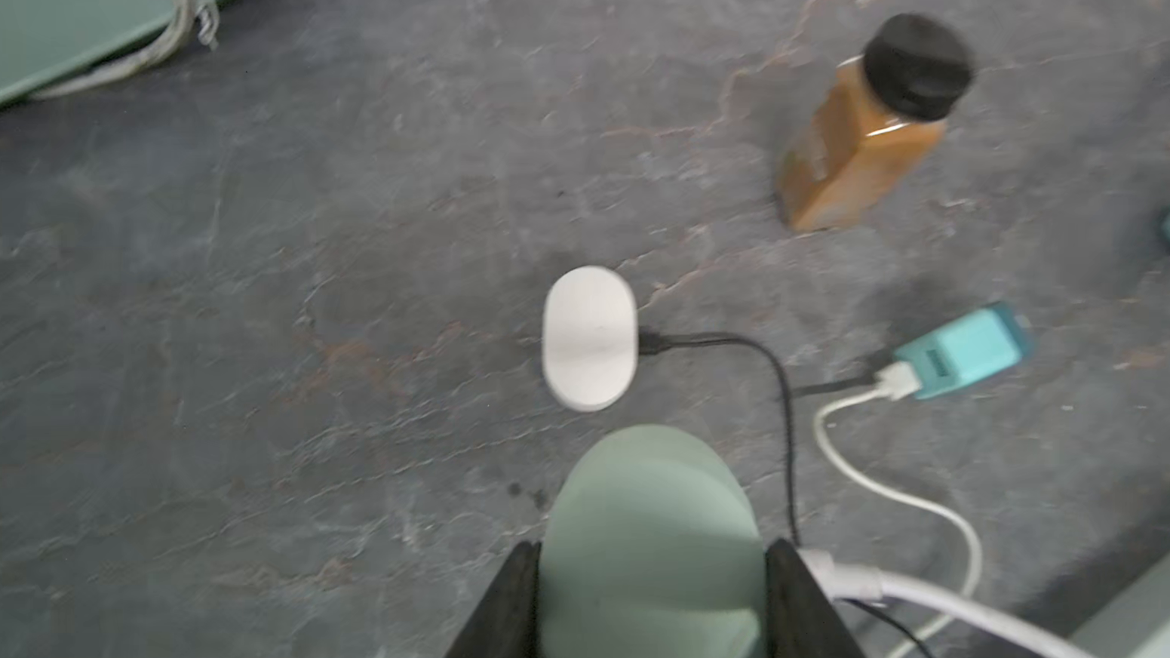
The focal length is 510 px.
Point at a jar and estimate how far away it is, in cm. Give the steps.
Pixel: (870, 126)
Edge pixels: (823, 100), (922, 159)
Size in pixels = sqrt((922 - 823)^2 + (159 - 100)^2) = 115 px
Actual size: about 5.0 cm
Distance from the camera = focal length * actual size / size in pixels = 510 * 5.0 / 115 = 22.2 cm
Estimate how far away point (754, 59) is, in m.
0.334
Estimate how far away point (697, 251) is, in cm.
27.3
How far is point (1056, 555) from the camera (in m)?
0.241
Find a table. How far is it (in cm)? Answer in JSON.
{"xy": [283, 282], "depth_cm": 23.4}
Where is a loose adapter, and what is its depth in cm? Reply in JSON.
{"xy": [956, 352], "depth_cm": 22.9}
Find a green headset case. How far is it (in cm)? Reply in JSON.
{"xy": [651, 511], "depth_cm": 8.3}
